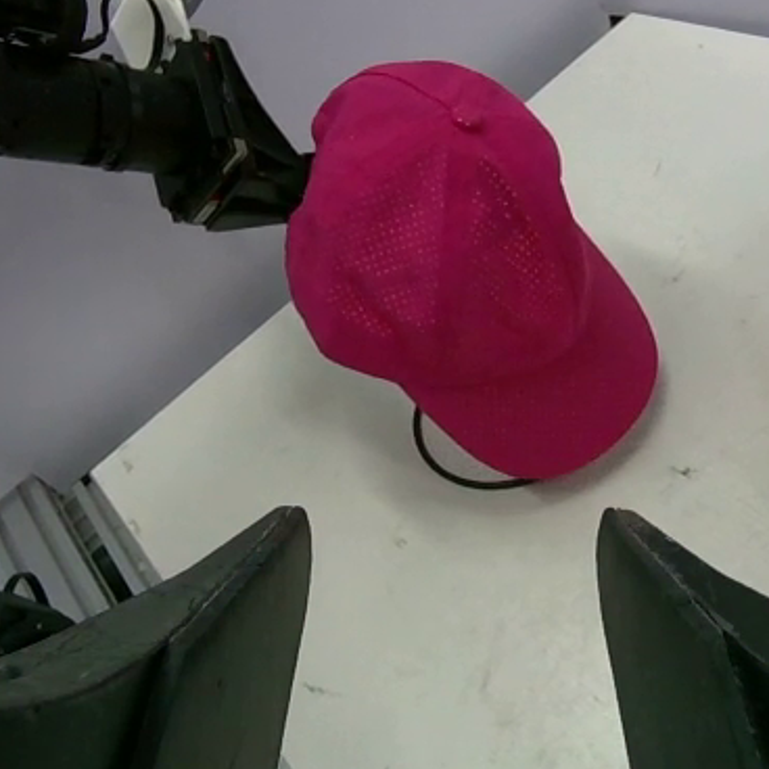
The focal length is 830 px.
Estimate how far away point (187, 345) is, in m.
0.752
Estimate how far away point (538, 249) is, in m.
0.419
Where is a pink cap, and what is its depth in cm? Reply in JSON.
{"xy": [450, 281], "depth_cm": 40.8}
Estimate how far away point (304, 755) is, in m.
0.473
